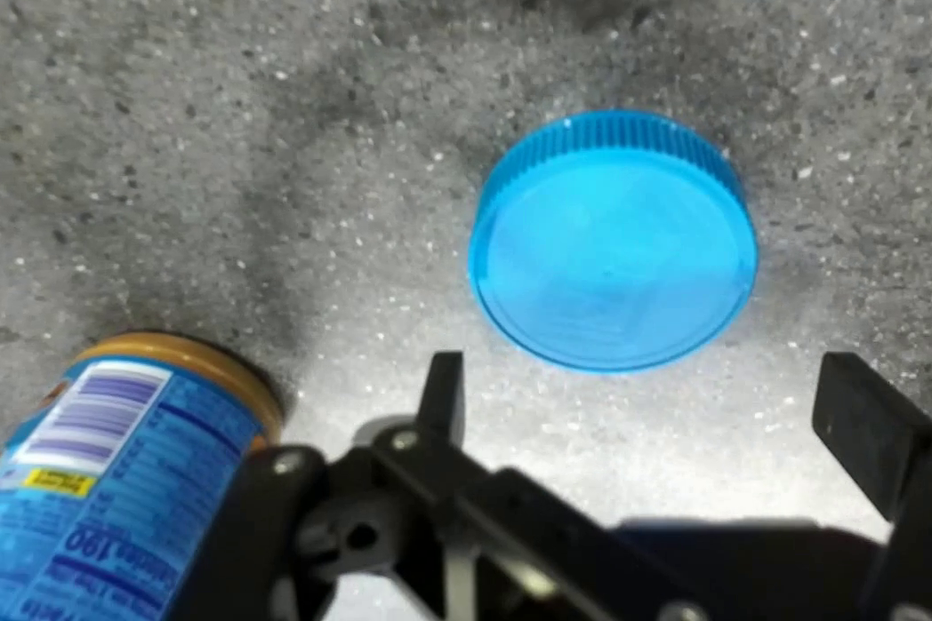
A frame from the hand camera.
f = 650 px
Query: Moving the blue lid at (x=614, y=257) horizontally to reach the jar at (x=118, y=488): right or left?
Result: Left.
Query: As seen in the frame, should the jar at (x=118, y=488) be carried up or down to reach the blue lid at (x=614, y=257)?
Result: Up.
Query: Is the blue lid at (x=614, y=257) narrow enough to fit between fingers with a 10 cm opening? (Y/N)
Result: Y.
